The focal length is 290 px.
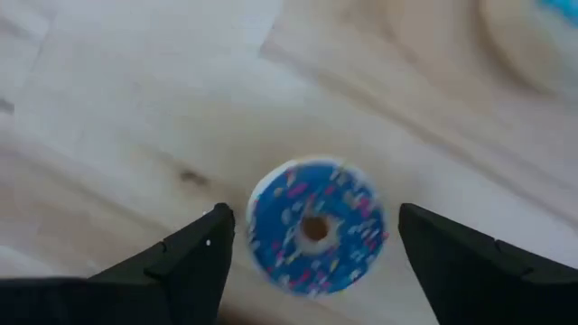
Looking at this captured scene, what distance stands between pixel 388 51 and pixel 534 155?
0.223ft

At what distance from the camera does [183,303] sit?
0.066 metres

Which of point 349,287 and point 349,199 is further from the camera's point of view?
point 349,287

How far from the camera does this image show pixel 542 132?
10.9 cm

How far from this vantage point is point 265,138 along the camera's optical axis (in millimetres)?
108

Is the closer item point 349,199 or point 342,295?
point 349,199

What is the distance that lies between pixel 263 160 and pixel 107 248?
0.227 ft

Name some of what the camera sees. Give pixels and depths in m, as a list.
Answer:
- small blue donut [315, 244]: 0.093 m

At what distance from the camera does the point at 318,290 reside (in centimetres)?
9.5

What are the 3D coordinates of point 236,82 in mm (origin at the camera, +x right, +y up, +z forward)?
(-19, 29, 106)

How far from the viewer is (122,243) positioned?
111mm

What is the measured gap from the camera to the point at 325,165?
9.2 centimetres

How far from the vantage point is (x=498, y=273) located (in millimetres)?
62

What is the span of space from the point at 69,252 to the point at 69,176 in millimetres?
29

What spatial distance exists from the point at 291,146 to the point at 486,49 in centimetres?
7.9

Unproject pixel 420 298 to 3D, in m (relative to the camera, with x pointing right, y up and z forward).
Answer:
(0.052, -0.053, 0.115)

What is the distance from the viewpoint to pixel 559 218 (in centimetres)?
11.2
